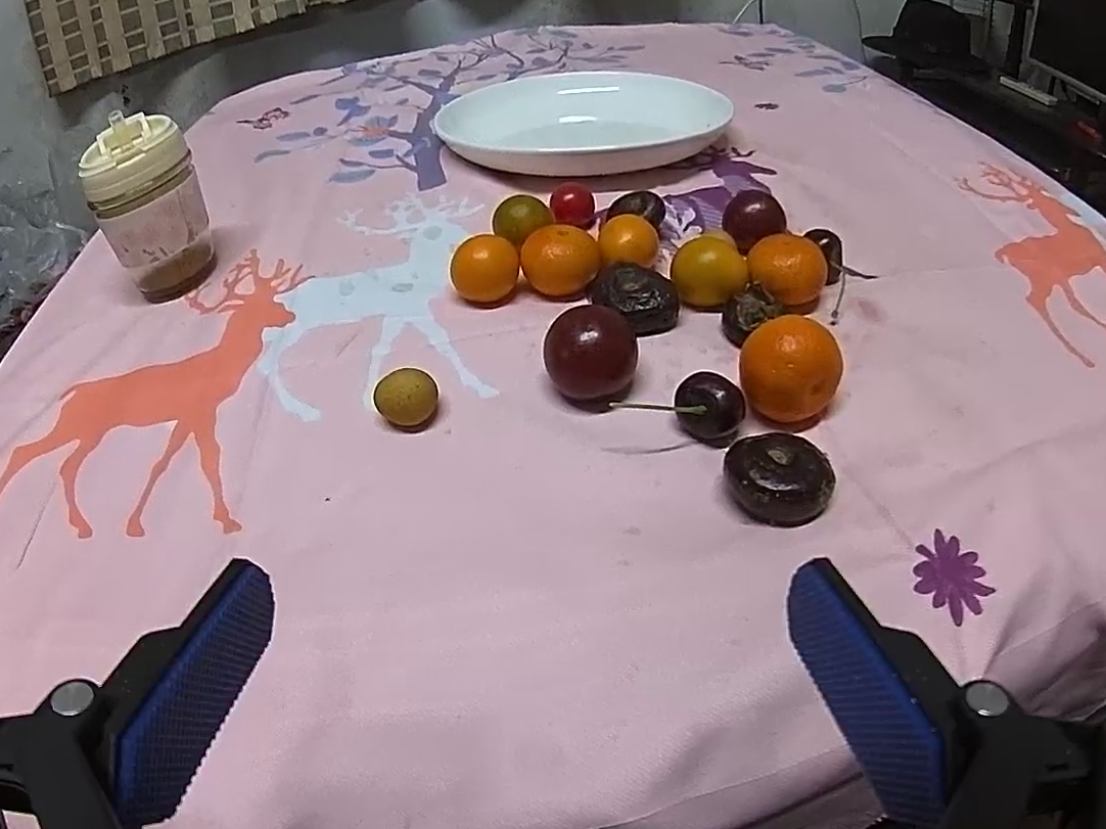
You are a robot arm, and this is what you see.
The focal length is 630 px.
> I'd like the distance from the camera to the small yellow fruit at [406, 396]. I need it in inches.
The camera is 10.6 inches from the small yellow fruit at [406, 396].
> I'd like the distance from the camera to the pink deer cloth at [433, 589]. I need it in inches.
The camera is 8.4 inches from the pink deer cloth at [433, 589].
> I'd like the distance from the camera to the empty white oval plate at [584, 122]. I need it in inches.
The camera is 21.5 inches from the empty white oval plate at [584, 122].
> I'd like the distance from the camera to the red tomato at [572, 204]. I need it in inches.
The camera is 15.4 inches from the red tomato at [572, 204].
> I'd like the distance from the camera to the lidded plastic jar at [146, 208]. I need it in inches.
The camera is 13.6 inches from the lidded plastic jar at [146, 208].
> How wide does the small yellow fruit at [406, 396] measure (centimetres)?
Around 3.0 centimetres, I'd say.
